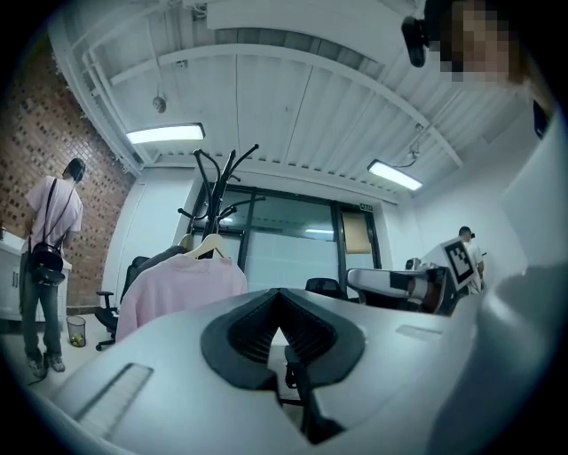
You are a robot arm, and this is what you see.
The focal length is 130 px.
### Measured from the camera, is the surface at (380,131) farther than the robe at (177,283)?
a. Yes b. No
a. Yes

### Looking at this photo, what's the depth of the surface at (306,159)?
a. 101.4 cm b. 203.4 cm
b. 203.4 cm

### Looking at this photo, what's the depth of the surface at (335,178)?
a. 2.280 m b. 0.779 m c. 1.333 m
a. 2.280 m

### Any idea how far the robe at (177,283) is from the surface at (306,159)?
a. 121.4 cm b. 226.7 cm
b. 226.7 cm

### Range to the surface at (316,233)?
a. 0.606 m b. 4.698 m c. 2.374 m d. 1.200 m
c. 2.374 m

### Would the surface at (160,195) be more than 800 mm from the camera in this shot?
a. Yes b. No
a. Yes

